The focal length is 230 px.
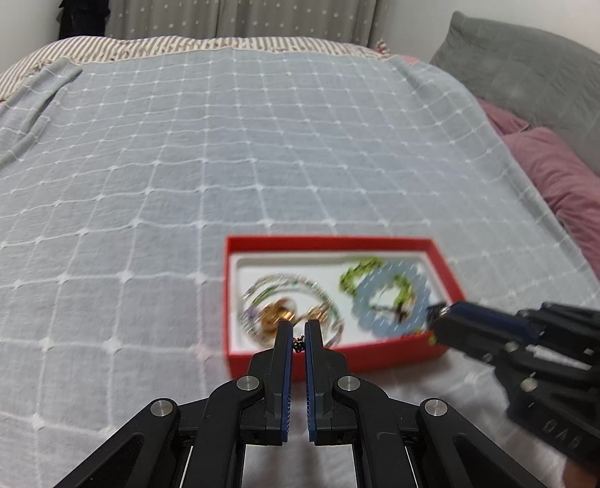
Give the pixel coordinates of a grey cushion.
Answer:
(525,68)

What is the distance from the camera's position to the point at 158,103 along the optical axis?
0.49 metres

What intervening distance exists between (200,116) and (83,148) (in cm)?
24.5

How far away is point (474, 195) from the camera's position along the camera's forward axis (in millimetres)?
448

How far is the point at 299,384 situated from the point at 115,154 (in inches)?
16.92

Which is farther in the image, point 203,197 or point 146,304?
point 203,197

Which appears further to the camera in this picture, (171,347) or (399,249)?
(399,249)

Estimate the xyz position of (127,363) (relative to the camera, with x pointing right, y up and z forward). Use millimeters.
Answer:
(-128, -83, 161)

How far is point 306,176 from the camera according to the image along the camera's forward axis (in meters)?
0.38

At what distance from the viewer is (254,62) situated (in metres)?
0.60

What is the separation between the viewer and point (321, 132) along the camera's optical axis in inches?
20.12

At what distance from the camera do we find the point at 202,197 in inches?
12.06

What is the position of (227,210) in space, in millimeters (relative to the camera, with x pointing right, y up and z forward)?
(-81, 47, 297)

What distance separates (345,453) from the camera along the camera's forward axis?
147 mm

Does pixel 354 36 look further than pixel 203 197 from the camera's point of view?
Yes

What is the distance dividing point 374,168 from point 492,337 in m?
0.37

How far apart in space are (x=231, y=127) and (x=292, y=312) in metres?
0.41

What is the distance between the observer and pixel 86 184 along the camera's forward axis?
0.29m

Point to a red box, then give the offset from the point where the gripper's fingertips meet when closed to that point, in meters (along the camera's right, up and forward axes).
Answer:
(389,355), offset (0.062, -0.037, 0.043)
